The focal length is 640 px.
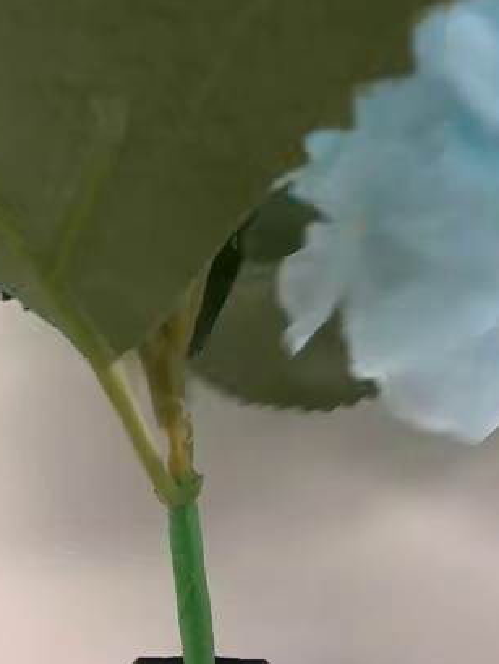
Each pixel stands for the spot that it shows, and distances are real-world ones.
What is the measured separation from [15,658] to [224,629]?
62 millimetres

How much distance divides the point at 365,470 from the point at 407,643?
0.054m

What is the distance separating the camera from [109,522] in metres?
0.184

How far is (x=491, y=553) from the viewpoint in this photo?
0.195 m

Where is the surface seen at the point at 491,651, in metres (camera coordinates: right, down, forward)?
(0.074, 0.098, 0.193)

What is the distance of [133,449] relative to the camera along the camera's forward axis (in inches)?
7.29

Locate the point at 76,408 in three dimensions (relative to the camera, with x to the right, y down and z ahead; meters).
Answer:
(-0.051, 0.023, 0.185)

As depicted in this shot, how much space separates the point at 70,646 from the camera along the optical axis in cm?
18.0

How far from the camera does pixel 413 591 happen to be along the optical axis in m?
0.192

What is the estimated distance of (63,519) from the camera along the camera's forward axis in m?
0.183

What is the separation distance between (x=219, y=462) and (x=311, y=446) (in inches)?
1.11

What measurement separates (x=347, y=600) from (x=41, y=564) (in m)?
0.092

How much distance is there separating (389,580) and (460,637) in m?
0.028

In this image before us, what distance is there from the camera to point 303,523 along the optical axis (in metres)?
0.190

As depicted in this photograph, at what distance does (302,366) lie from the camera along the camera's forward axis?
19.3 centimetres

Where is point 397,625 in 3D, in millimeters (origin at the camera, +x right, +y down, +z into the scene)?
(45, 89, 191)

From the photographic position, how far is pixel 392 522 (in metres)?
0.193

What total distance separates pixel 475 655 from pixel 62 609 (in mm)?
125
